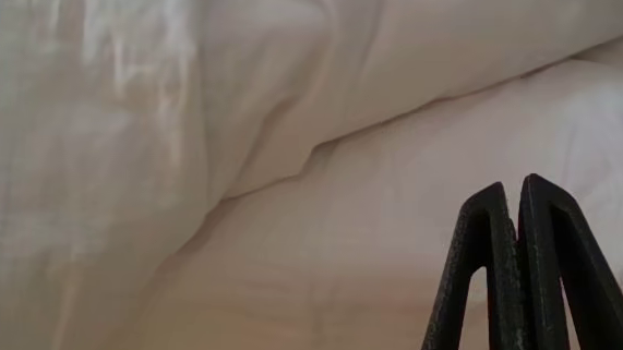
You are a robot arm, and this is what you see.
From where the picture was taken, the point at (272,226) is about 42.2 centimeters away.
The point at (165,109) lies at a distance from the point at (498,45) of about 21.5 centimeters.
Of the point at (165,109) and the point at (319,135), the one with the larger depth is the point at (319,135).
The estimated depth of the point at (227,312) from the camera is 43.4 centimeters.
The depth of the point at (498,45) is 45.4 centimeters.
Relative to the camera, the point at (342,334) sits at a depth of 42.3 centimeters.
